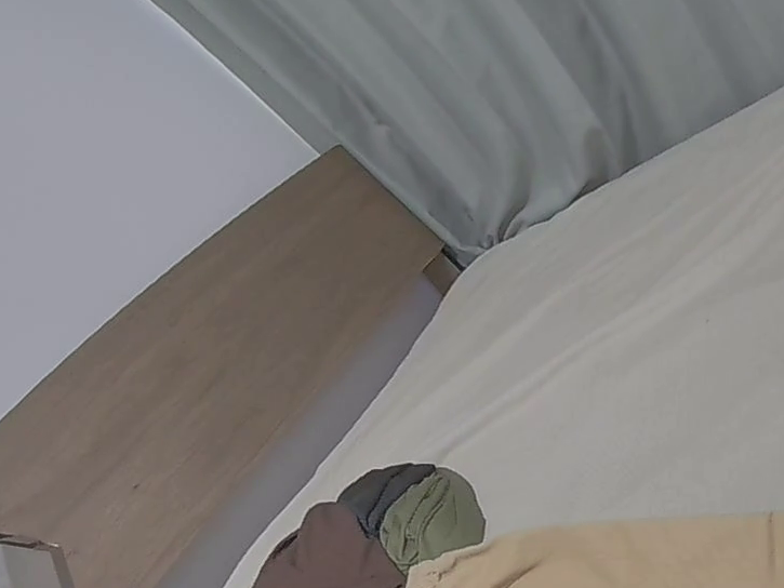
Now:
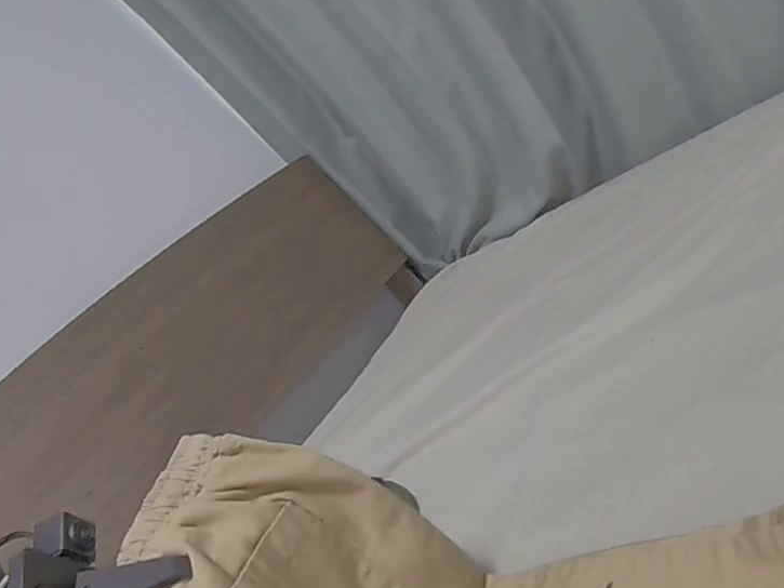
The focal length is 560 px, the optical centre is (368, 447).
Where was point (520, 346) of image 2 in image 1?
[569, 330]
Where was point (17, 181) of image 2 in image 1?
[52, 180]
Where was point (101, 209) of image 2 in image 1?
[137, 206]
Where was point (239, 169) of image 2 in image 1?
[272, 161]
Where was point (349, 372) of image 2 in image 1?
[390, 361]
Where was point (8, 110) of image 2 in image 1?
[39, 111]
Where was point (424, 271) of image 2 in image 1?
[461, 258]
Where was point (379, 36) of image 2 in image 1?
[408, 23]
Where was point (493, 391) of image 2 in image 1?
[545, 376]
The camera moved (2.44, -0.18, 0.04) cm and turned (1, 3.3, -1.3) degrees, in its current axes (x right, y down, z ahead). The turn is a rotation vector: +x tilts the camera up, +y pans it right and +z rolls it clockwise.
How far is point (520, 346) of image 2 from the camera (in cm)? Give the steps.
Same point in image 1: (569, 330)
Lens distortion: too large to triangulate
Estimated depth ~ 70.7 cm
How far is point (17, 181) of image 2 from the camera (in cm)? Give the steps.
Same point in image 1: (52, 180)
Lens distortion: too large to triangulate
Estimated depth ~ 101.4 cm
